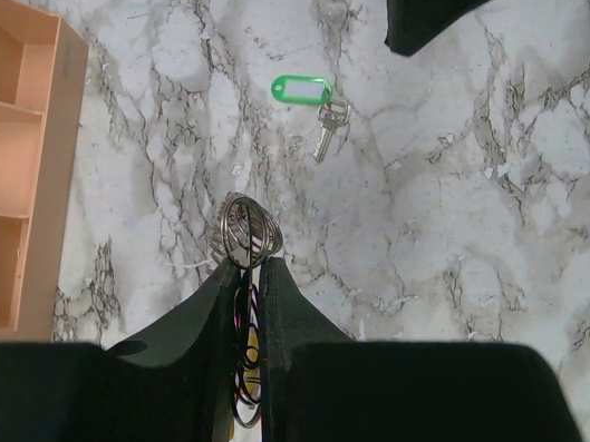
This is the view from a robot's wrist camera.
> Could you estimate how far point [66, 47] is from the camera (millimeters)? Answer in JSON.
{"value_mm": 337}
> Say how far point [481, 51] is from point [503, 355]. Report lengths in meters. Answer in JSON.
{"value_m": 0.367}
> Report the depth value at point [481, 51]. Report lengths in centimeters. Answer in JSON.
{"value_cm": 34.6}
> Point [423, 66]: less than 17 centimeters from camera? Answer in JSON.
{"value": false}
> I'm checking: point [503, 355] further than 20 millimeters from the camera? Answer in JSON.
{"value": true}
